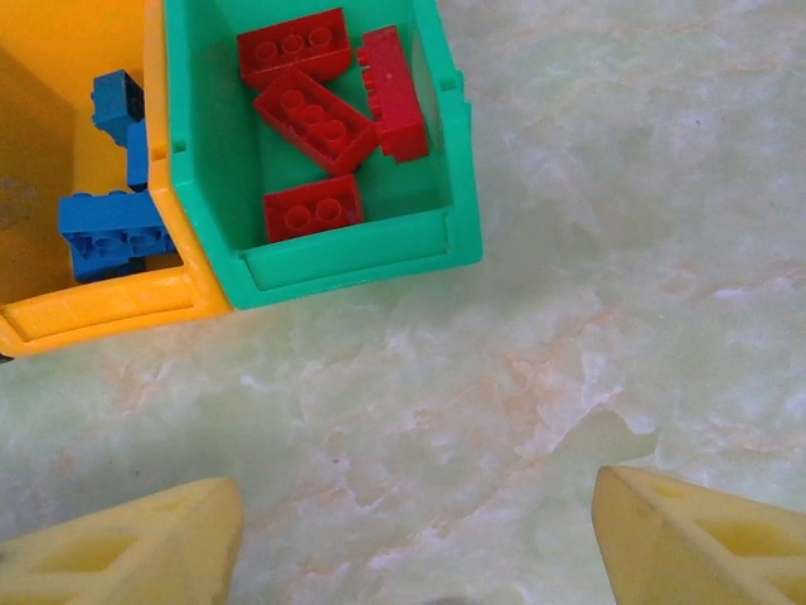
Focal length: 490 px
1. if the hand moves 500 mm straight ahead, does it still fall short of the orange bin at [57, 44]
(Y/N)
N
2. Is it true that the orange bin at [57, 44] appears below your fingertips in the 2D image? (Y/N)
N.
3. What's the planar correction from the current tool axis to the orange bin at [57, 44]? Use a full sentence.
Aligning the claw with the orange bin at [57, 44] in the gripper's own frame takes 19.6 cm left and 8.9 cm up.
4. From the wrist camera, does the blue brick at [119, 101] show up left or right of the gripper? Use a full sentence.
In this image, the blue brick at [119, 101] sits on the gripper's left.
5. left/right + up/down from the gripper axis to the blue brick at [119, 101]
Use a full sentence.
To line the gripper up with the blue brick at [119, 101] in its own frame, it should move 16.2 cm left and 6.1 cm up.
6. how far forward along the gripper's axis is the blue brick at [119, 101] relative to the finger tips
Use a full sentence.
Along the gripper's pointing direction, the blue brick at [119, 101] lies ahead of the fingertips by 22.3 cm.
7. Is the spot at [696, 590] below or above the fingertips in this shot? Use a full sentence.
The spot at [696, 590] appears below the fingertips in the shot.
